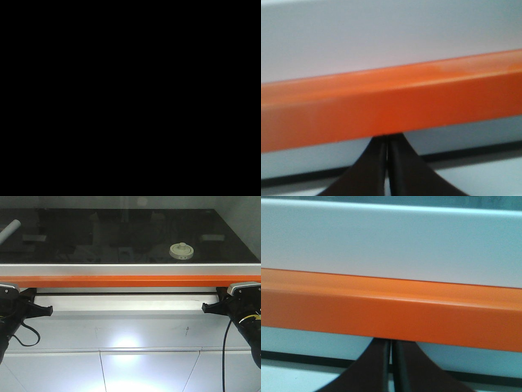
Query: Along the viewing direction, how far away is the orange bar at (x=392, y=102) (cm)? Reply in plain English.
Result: Measured from the camera, the orange bar at (x=392, y=102) is 8.6 centimetres away.
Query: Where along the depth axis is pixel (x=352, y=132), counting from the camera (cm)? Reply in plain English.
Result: The camera's distance to pixel (x=352, y=132) comes out to 8.7 centimetres.
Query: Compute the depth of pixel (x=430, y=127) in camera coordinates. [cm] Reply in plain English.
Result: The picture puts pixel (x=430, y=127) at a depth of 9.1 centimetres.
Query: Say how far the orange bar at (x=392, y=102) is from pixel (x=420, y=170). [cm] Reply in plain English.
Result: Measured in 3D, the distance from the orange bar at (x=392, y=102) to pixel (x=420, y=170) is 2.8 centimetres.
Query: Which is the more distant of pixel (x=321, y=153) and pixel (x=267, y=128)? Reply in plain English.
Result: Between pixel (x=321, y=153) and pixel (x=267, y=128), the more distant from the lens is pixel (x=321, y=153).
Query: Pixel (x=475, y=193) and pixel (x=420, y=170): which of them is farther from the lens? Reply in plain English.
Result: Ranking pixel (x=475, y=193) and pixel (x=420, y=170) by depth, the farther comes out as pixel (x=475, y=193).
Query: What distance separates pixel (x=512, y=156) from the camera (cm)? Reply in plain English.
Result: The camera sees pixel (x=512, y=156) at a depth of 15.7 centimetres.
